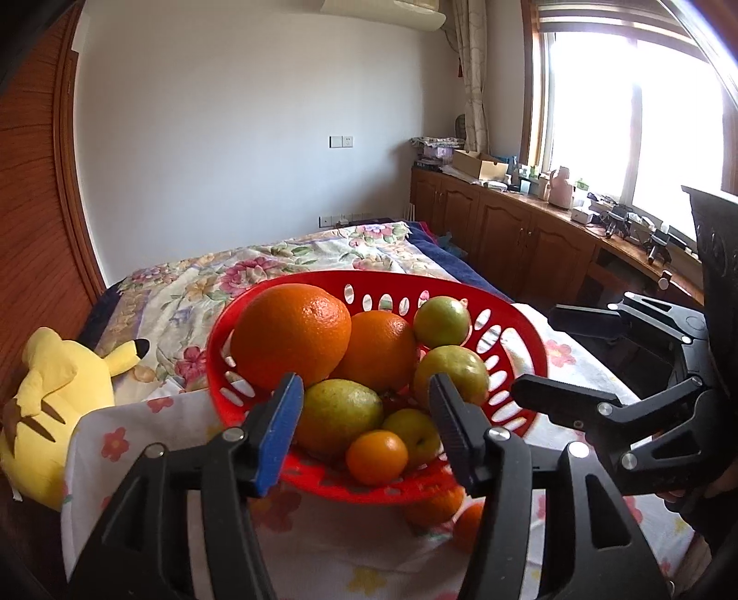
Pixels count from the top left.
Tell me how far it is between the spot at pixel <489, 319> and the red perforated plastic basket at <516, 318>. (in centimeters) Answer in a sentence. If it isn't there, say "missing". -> As the crow flies, the spot at pixel <489, 319> to the red perforated plastic basket at <516, 318> is 3.2 cm.
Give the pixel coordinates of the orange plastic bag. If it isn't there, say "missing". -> missing
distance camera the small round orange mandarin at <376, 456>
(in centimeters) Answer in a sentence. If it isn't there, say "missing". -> From the viewpoint of this photo, the small round orange mandarin at <376, 456> is 15.3 cm away.
